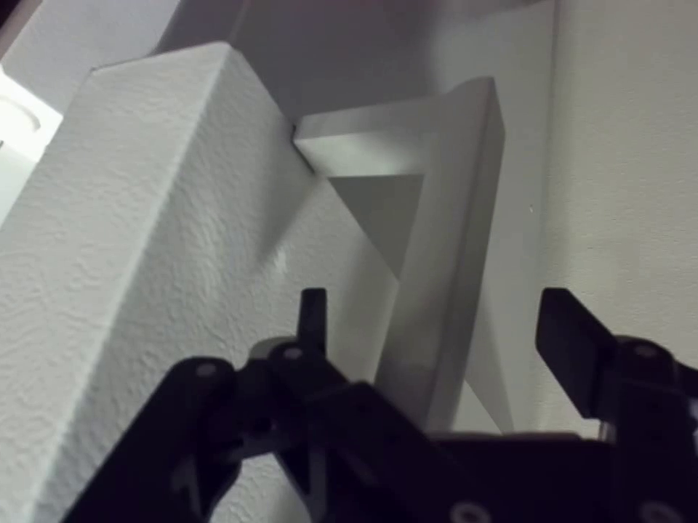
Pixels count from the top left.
please estimate depth for point x=540, y=323
Answer: 16.9 centimetres
the depth at point x=568, y=105?
Answer: 107.7 centimetres
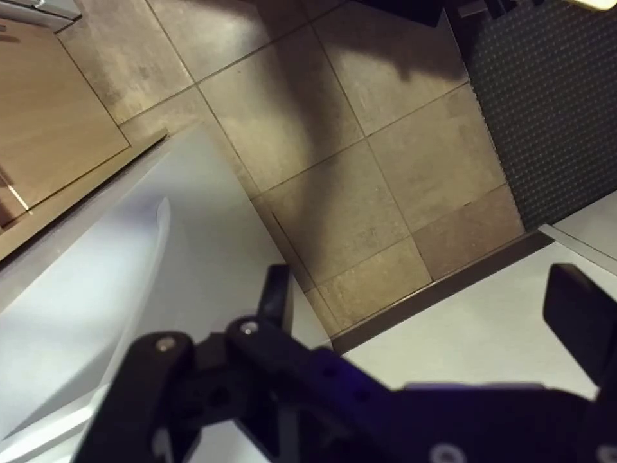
please estimate depth for point x=502, y=274
Answer: 146.2 centimetres
the depth at point x=443, y=167?
Answer: 129.6 centimetres
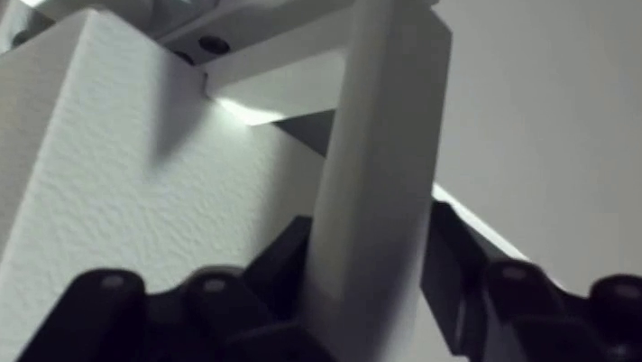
please estimate depth for point x=557, y=88
Answer: 47.7 centimetres
the depth at point x=131, y=19?
Answer: 20.9 centimetres
